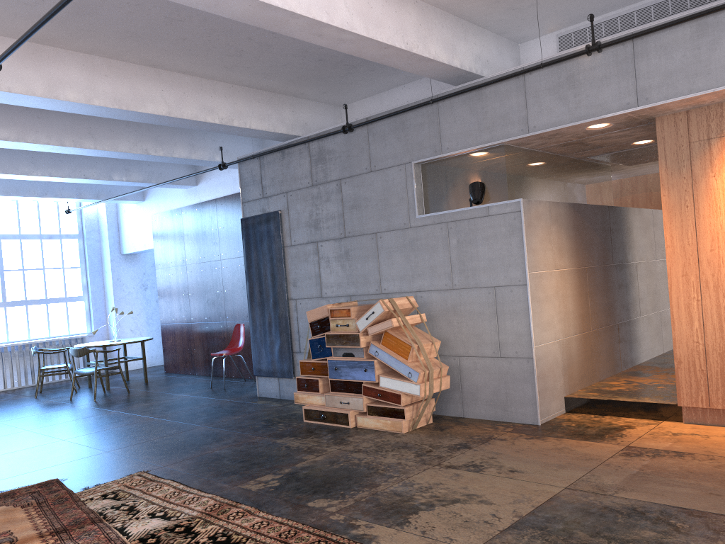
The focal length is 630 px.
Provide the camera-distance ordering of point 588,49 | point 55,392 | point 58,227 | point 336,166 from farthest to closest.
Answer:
point 58,227 → point 55,392 → point 336,166 → point 588,49

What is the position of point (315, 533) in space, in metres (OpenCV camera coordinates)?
(-0.44, 1.48, 3.75)

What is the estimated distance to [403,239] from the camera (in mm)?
6882

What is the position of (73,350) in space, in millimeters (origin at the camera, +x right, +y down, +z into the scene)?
(-4926, 1020, 9800)

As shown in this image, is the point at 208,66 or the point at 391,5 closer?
the point at 391,5

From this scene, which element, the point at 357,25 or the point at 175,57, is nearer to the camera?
the point at 357,25

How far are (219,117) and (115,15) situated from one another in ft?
6.43

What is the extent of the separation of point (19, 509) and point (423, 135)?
16.0ft

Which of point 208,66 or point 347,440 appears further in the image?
point 208,66

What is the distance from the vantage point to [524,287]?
593 centimetres

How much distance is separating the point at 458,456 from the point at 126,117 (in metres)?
4.96

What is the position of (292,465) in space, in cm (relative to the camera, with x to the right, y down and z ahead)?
(-81, 151, 527)

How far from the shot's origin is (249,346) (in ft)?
34.7

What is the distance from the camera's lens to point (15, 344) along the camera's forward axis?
12.0m

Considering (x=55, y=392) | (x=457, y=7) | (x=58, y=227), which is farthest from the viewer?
(x=58, y=227)

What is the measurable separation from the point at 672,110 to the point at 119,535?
17.3ft

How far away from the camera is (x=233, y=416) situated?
7.58 metres

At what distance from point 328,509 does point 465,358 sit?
2661 millimetres

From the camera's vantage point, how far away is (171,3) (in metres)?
5.30

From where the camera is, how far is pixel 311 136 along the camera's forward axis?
7.76m

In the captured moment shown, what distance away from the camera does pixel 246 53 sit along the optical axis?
6.55m

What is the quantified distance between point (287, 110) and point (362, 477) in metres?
5.10

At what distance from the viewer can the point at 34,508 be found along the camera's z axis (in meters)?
4.63
